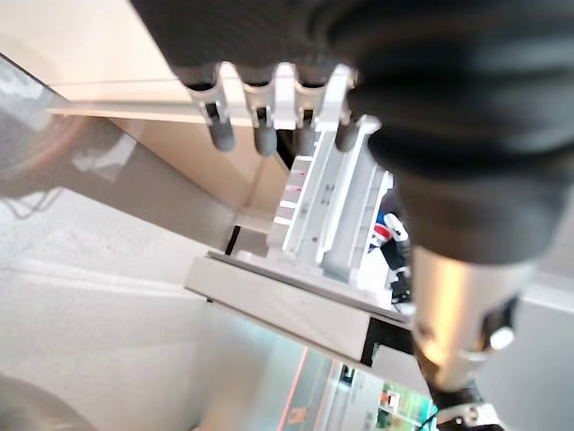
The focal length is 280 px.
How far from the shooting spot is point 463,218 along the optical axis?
6.3cm

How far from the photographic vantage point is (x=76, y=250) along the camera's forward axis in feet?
2.69

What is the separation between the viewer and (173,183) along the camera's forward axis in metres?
1.08

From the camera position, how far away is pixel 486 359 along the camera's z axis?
0.335 ft

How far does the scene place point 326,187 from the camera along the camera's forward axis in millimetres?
375

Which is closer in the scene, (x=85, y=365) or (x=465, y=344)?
(x=465, y=344)

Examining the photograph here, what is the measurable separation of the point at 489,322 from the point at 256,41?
0.10 meters

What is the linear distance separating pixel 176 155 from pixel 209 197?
32.9 cm

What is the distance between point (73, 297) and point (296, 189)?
81.7cm

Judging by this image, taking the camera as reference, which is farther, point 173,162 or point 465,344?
point 173,162

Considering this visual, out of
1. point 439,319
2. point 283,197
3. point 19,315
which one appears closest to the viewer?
point 439,319

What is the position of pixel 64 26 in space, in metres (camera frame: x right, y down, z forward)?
(-0.337, -0.306, 0.417)

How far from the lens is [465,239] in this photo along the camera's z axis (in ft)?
0.22

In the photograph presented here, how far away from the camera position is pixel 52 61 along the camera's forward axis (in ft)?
1.75

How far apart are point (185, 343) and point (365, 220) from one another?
1.17m

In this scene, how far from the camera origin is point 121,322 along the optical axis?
974 mm

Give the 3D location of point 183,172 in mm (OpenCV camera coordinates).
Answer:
(-419, -230, 1092)

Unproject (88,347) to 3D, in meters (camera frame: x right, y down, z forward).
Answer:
(-0.634, 0.357, 0.888)

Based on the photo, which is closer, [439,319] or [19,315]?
[439,319]

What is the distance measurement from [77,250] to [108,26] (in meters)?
0.66

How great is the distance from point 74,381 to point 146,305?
0.29 metres

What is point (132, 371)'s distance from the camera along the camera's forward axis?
1.03m

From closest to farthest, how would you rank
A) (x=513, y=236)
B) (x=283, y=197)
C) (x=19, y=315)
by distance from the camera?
1. (x=513, y=236)
2. (x=283, y=197)
3. (x=19, y=315)
